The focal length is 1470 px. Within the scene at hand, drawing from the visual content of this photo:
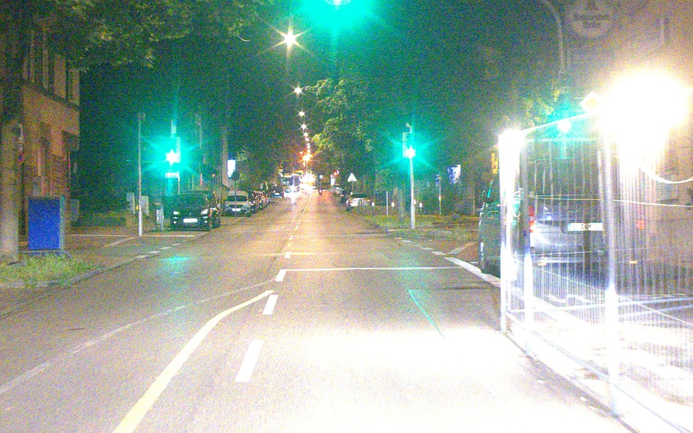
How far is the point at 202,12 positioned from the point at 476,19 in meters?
34.8

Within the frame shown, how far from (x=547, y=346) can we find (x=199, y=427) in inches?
216

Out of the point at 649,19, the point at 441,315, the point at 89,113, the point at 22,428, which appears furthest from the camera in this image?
the point at 89,113

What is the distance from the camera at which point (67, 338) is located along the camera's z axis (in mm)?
15868

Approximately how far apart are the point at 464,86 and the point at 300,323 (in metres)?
53.1

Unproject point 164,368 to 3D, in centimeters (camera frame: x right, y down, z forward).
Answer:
(-157, 131, 1272)

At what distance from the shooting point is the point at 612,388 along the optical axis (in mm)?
11130

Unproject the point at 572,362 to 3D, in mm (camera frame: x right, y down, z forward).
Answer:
(1969, 1265, 12853)

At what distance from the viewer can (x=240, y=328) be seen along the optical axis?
1603cm

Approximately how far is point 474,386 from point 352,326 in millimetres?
5082

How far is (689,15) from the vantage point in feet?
87.9

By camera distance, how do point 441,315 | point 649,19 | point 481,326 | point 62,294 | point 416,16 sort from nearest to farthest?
point 481,326 < point 441,315 < point 62,294 < point 649,19 < point 416,16

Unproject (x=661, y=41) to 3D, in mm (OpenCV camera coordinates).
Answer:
(6065, -3353, 28434)

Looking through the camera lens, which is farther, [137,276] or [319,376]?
[137,276]

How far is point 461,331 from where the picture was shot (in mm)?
15627

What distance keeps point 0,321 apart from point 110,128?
153ft

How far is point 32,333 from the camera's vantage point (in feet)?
54.1

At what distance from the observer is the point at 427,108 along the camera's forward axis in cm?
5662

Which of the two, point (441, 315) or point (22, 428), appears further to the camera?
point (441, 315)

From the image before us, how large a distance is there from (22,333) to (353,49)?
42.9 m

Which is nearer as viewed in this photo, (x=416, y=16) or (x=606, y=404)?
(x=606, y=404)

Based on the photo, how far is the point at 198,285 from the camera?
2367cm

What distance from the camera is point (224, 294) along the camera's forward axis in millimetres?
21299
